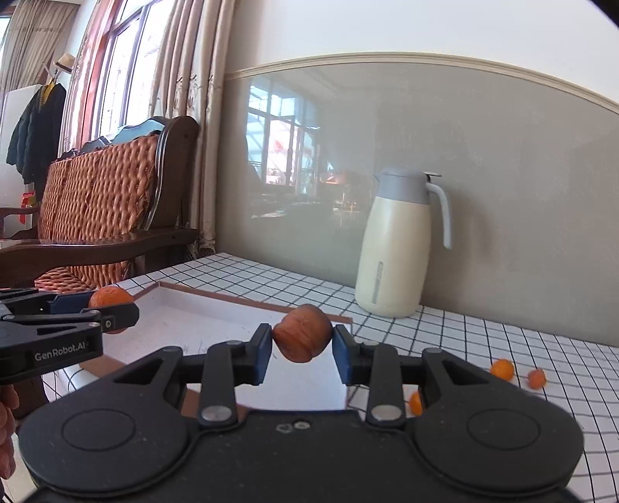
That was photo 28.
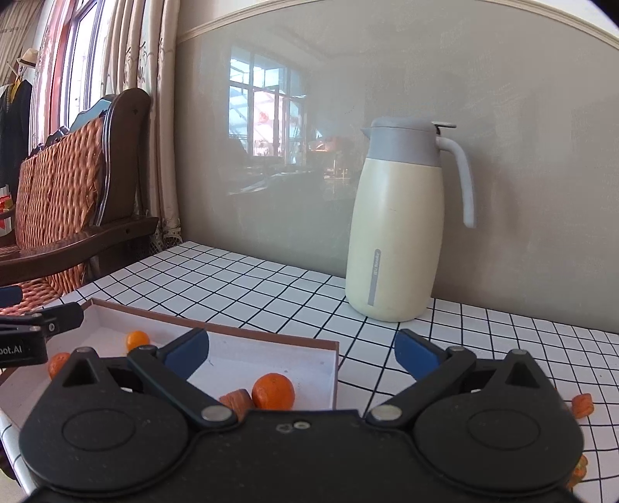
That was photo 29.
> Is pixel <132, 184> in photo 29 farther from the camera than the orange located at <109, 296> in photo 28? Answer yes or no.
Yes
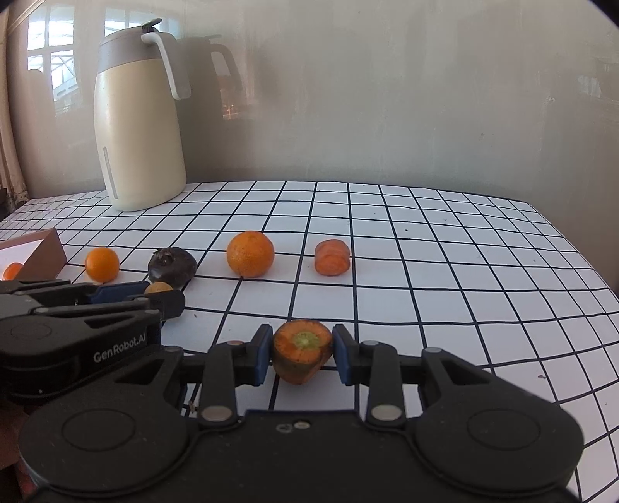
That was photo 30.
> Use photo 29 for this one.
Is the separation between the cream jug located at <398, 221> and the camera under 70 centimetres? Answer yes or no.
Yes
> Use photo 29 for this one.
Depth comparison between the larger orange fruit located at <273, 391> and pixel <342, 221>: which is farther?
pixel <342, 221>
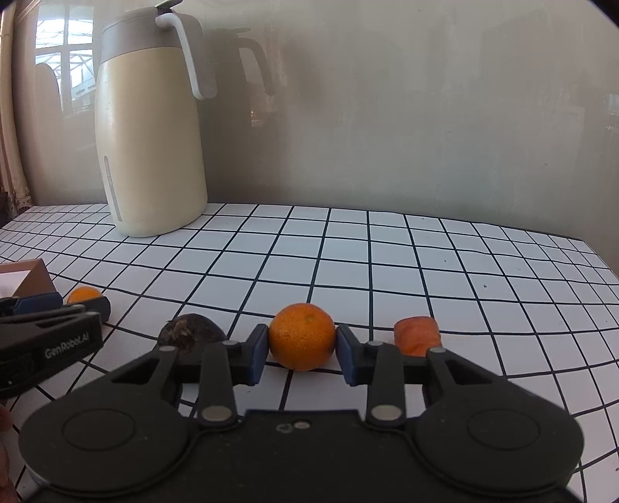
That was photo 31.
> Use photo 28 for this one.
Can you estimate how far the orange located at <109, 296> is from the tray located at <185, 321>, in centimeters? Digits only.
25
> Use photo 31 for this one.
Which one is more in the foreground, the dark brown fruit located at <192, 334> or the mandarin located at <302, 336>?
mandarin
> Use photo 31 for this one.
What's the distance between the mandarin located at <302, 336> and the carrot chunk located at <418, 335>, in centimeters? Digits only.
7
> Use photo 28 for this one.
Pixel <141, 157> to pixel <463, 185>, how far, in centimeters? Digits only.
87
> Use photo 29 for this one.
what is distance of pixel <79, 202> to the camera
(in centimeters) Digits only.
57
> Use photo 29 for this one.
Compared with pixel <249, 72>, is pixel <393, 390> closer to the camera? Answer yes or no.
Yes
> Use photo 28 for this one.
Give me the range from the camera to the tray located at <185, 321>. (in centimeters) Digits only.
43
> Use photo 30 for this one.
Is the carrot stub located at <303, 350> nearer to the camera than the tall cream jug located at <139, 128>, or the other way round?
carrot stub
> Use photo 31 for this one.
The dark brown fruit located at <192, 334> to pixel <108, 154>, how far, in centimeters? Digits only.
24
